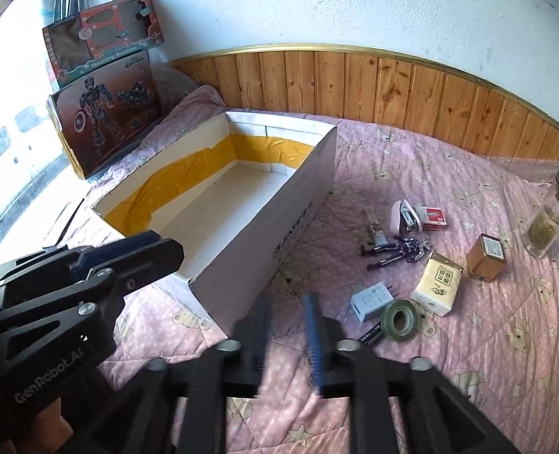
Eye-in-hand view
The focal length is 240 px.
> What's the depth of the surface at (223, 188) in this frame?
approximately 0.445 m
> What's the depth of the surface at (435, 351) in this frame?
approximately 0.205 m
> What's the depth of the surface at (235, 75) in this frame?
approximately 0.703 m
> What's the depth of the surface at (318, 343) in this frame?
approximately 0.076 m
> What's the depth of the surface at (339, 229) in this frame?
approximately 0.350 m
